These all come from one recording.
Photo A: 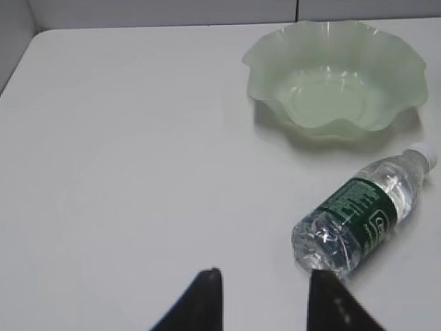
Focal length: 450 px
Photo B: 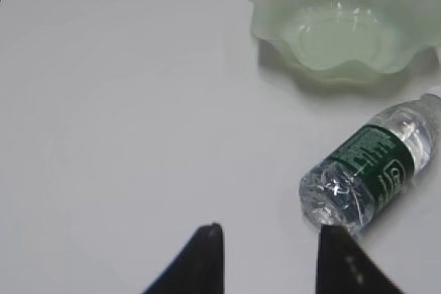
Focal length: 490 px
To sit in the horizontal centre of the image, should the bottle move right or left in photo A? Left
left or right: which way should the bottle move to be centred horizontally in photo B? Left
